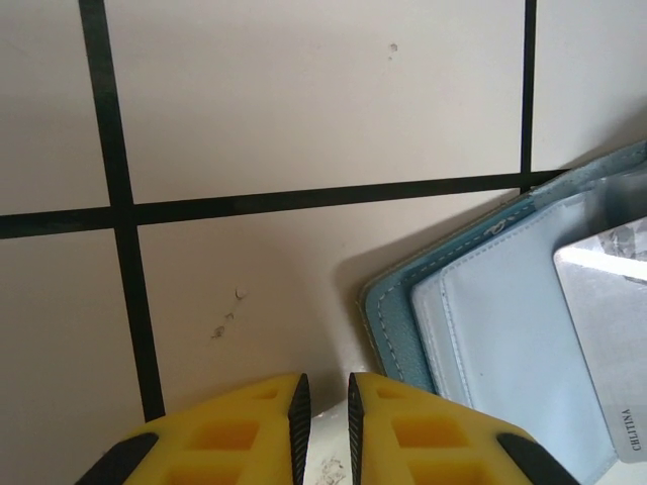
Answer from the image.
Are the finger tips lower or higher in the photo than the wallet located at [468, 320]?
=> Lower.
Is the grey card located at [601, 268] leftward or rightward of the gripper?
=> Right.
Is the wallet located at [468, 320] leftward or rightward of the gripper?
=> Right.
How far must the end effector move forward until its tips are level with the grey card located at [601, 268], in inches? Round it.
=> 1 inch.
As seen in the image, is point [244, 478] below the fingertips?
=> Yes.
